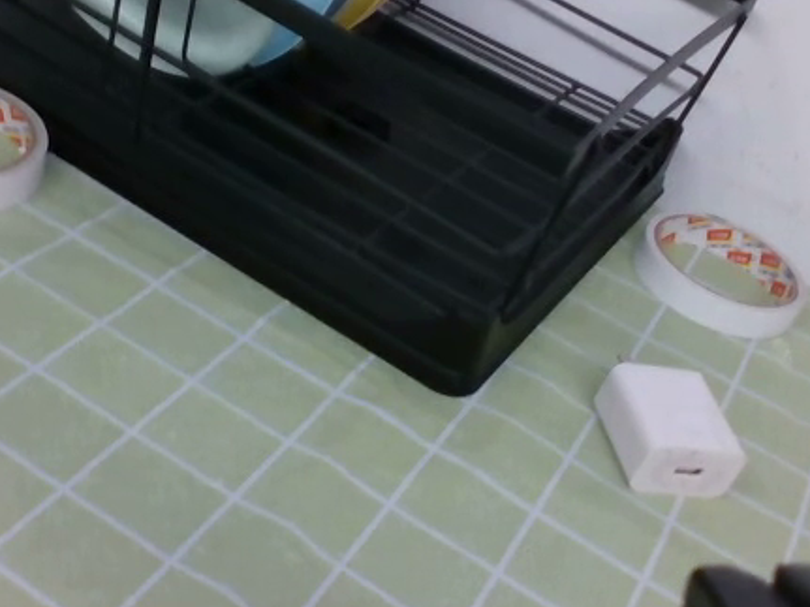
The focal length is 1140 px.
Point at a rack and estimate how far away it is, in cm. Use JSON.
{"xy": [414, 177], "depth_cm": 59.1}
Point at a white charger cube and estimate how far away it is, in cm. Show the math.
Position in the image: (677, 446)
Edges: (634, 364), (700, 495)
Size in pixels = √((700 − 634)² + (495 − 364)²) = 147 px
Actual size ≈ 6.3 cm
Depth = focal length × actual size ÷ size in pixels = 1140 × 6.3 ÷ 147 = 48.9 cm
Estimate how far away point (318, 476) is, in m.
0.444
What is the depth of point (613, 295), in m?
0.595
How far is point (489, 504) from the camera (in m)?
0.459
